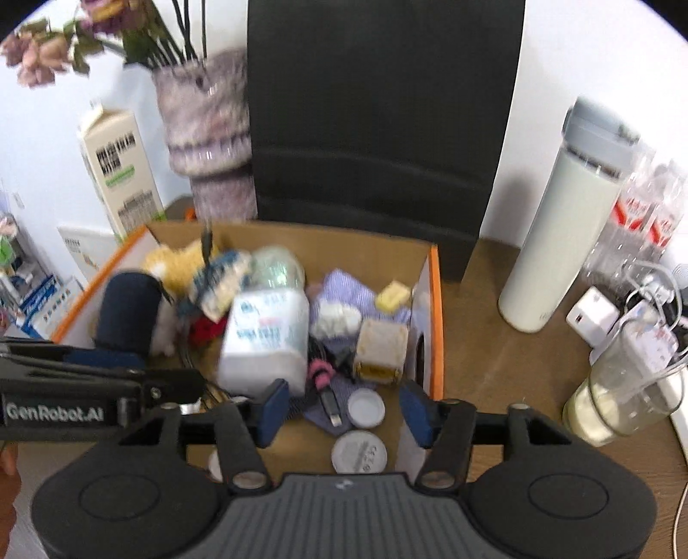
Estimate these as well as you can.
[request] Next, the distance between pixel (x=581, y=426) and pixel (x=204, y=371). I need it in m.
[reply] ~0.339 m
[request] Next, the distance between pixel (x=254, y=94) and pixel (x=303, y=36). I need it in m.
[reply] ~0.078 m
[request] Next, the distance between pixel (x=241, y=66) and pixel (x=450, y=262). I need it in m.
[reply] ~0.321 m
